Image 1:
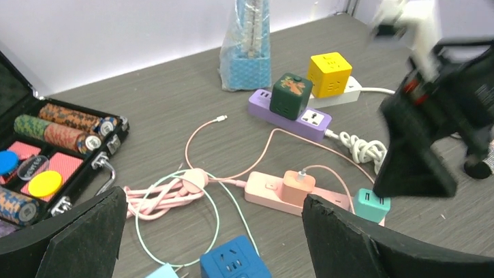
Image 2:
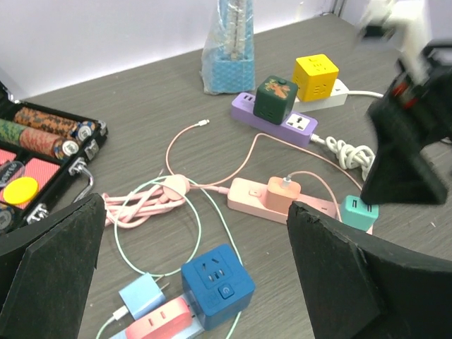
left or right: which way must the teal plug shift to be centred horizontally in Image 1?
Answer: left
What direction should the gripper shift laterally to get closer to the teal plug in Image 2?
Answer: right
